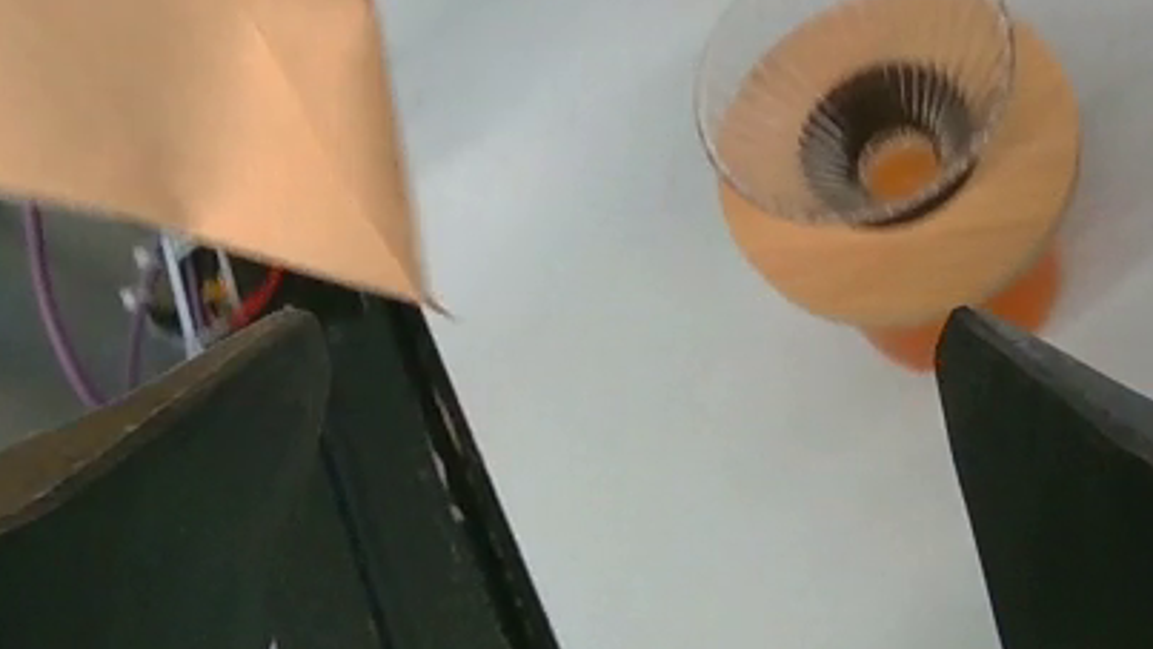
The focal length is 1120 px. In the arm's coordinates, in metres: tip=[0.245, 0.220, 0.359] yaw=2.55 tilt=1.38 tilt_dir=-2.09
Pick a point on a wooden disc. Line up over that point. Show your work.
Wooden disc: at (871, 278)
Where the gripper would land: (993, 626)
Offset right in the picture ≈ -0.005 m
Offset up in the picture ≈ 0.090 m
Picture right, in the arm's axes = (cos(yaw), sin(yaw)) = (cos(2.55), sin(2.55)) = (-0.830, 0.558)
Picture up, in the arm's axes = (-sin(yaw), cos(yaw)) = (-0.558, -0.830)
Move = offset right × picture right + offset up × picture up = -0.005 × (-0.830, 0.558) + 0.090 × (-0.558, -0.830) = (-0.046, -0.077) m
Goal = tip + move = (0.245, 0.220) + (-0.046, -0.077) = (0.199, 0.143) m
Distance to move = √((-0.046)² + (-0.077)²) = 0.090 m
Already lined up (within 0.02 m)? 0.090 ≥ 0.02, so no
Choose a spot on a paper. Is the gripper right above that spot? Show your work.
Paper: at (115, 12)
Where the gripper would land: (993, 626)
Offset right in the picture ≈ -0.087 m
Offset up in the picture ≈ 0.065 m
Picture right, in the arm's axes = (cos(yaw), sin(yaw)) = (cos(2.55), sin(2.55)) = (-0.830, 0.558)
Picture up, in the arm's axes = (-sin(yaw), cos(yaw)) = (-0.558, -0.830)
Move = offset right × picture right + offset up × picture up = -0.087 × (-0.830, 0.558) + 0.065 × (-0.558, -0.830) = (0.036, -0.102) m
Goal = tip + move = (0.245, 0.220) + (0.036, -0.102) = (0.281, 0.118) m
Distance to move = √(0.036² + (-0.102)²) = 0.108 m
Lined up (within 0.02 m)? 0.108 ≥ 0.02, so no
